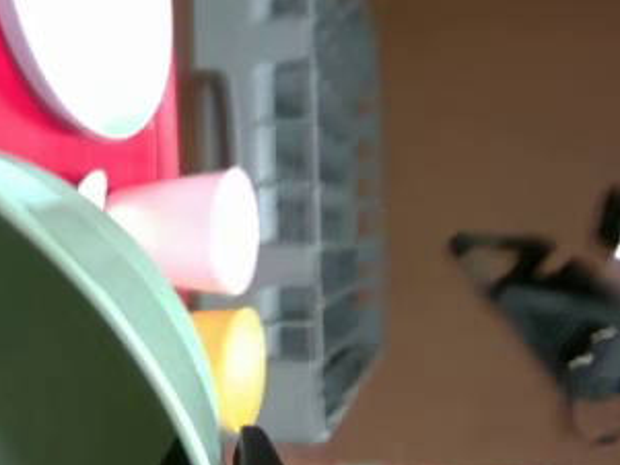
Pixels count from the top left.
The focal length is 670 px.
Where along the depth axis is the spot at pixel [40, 348], counting from the camera? Tell me briefly. Answer: Roughly 4.6 inches.
Between the spot at pixel [307, 7] and the spot at pixel [27, 416], which is nearer the lens? Answer in a sentence. Answer: The closer one is the spot at pixel [27, 416].
Judge whether the spot at pixel [192, 305] lies more than 50 inches away from the camera. True or false? Answer: false
the depth at the spot at pixel [262, 134]? Tell me briefly. Answer: Roughly 21.8 inches from the viewpoint.
Which is nearest the camera out of the spot at pixel [198, 1] and the spot at pixel [3, 424]? Tell me briefly. Answer: The spot at pixel [3, 424].
